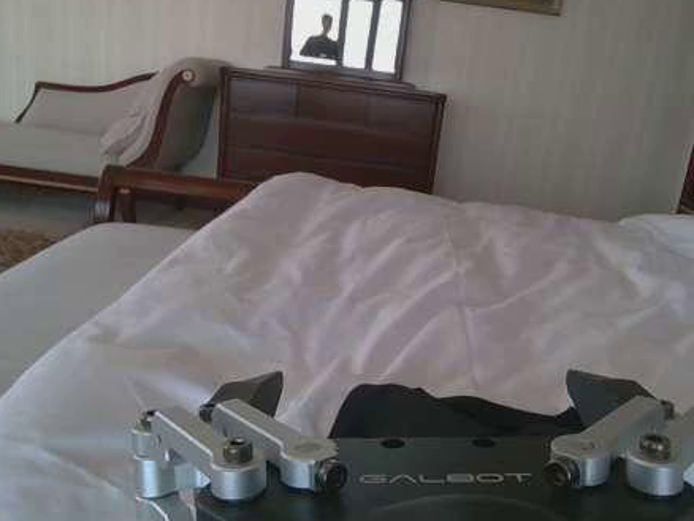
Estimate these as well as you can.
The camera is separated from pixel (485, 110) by 3.552 m.
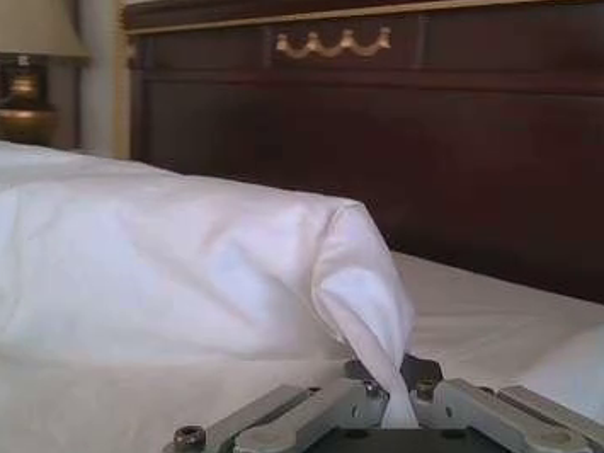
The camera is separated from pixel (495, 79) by 1.054 m.
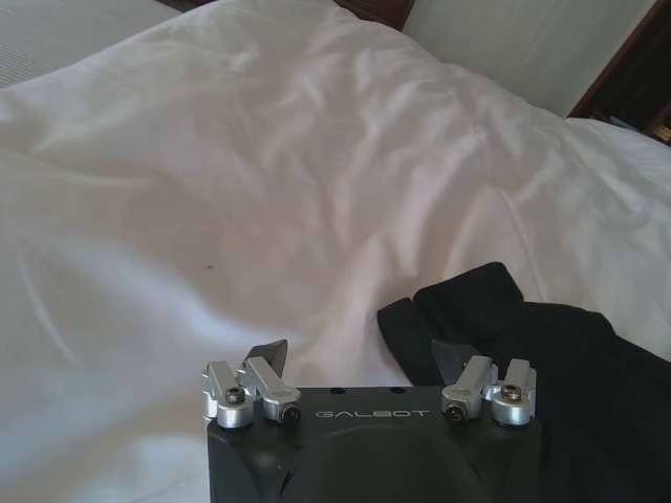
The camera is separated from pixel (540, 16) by 2.816 m.
